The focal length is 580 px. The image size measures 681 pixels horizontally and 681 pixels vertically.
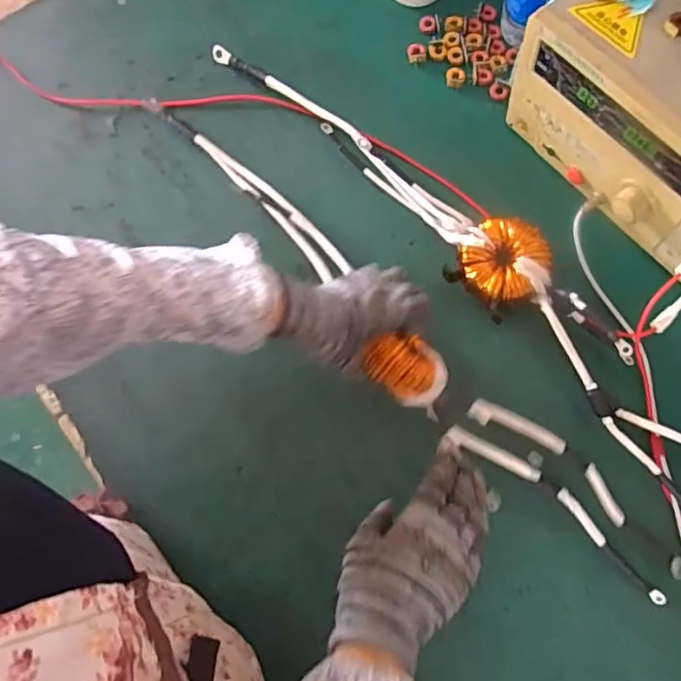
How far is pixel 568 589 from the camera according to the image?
0.53m

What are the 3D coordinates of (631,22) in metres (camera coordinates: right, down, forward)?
(0.273, -0.299, 0.495)

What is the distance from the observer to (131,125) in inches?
28.52

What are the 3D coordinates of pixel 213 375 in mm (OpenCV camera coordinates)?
(-125, 34, 619)

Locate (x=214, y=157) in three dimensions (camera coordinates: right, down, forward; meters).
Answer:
(-0.140, -0.212, 0.682)

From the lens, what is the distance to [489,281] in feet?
1.90

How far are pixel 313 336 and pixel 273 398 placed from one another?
0.491ft

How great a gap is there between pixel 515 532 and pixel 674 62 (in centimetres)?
46.1

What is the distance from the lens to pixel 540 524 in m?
0.53

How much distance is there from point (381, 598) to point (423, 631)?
3.9 cm

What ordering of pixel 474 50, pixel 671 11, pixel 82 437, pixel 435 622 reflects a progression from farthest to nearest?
pixel 474 50 → pixel 82 437 → pixel 671 11 → pixel 435 622

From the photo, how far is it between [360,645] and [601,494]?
0.27m

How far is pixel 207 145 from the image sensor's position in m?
0.69

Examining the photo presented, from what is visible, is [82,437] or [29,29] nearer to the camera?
[82,437]

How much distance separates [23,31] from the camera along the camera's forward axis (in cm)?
77.8

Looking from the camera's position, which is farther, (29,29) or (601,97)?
(29,29)

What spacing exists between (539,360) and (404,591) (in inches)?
11.46

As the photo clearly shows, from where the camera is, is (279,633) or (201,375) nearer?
(279,633)

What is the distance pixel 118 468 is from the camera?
60.8 centimetres

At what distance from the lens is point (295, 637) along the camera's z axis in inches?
20.66

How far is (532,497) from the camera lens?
20.74 inches

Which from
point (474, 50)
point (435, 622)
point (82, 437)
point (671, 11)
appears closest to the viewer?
point (435, 622)

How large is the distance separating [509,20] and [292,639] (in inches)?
28.25
